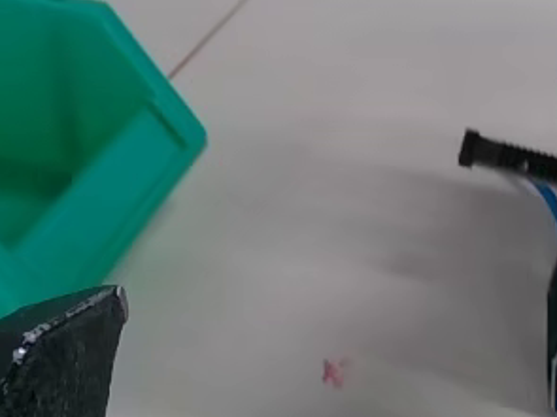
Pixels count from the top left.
What distance separates pixel x=286, y=246 from the camera (centimeters)? Round it. Format: JSON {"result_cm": 28}
Can you measure pixel x=471, y=138 to pixel x=189, y=129 (centimeters)? Round it. Format: JSON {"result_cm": 10}
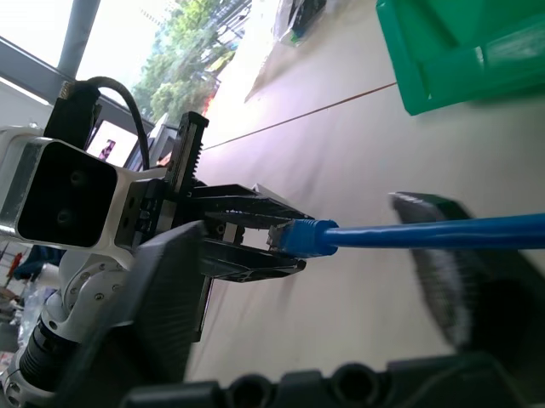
What distance separates pixel x=40, y=327 from the camera (centimeters)? Round it. Format: JSON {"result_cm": 23}
Can you measure pixel x=352, y=199 to pixel x=415, y=36 (centimeters)? Round it. Format: JSON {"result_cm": 11}
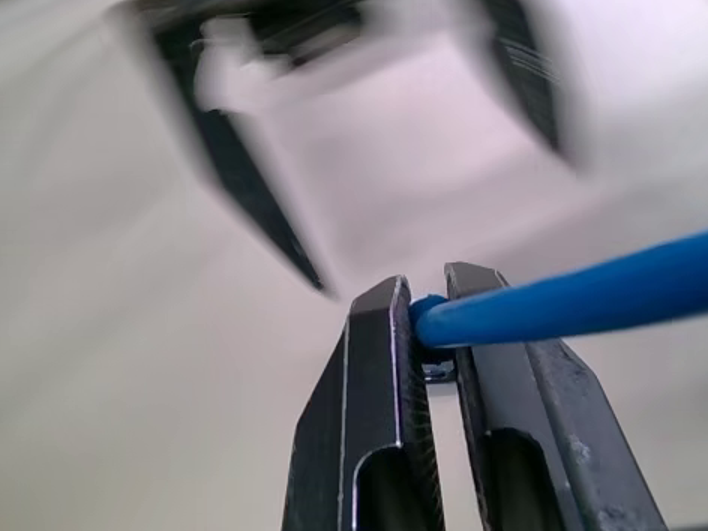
What distance separates pixel x=231, y=174 from the camera (centimeters)? Round it. Format: JSON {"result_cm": 16}
Can you measure pixel x=146, y=6 to pixel x=320, y=29 (centimeters)? Round it. Format: JSON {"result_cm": 5}
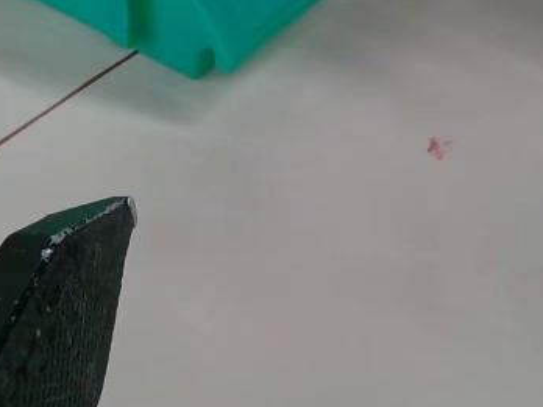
What distance separates pixel x=484, y=63 from the camera (centimeters)? Round it. Format: JSON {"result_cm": 28}
Can you measure pixel x=61, y=290 to pixel x=55, y=145 (centimeters)? Round it. Format: JSON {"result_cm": 17}
